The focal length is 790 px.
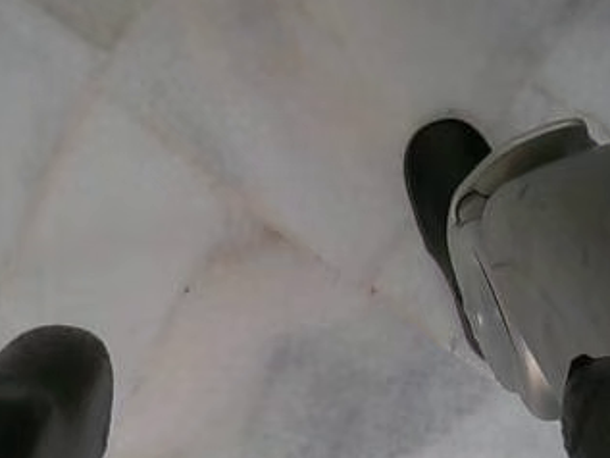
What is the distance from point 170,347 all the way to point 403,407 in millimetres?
198

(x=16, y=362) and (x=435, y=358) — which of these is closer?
(x=16, y=362)

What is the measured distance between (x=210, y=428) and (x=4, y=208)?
25.3 cm

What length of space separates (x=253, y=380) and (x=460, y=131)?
258mm

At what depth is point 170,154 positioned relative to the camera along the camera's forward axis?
2.089ft

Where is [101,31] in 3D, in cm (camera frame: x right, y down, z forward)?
(-16.1, -15.5, 63.1)

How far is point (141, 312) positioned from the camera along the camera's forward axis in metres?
0.65

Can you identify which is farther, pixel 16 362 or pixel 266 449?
pixel 266 449

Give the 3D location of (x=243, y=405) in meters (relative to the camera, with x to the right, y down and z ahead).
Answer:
(-0.051, 0.147, 0.651)

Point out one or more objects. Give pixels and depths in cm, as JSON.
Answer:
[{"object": "floor", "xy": [228, 274], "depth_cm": 64.2}]

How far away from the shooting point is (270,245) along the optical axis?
2.089 ft

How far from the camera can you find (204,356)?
651 millimetres

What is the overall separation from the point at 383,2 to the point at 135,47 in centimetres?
19.5

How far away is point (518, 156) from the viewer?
0.32 metres

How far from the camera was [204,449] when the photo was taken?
0.66 m

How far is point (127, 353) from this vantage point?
657 millimetres

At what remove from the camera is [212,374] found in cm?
65.1
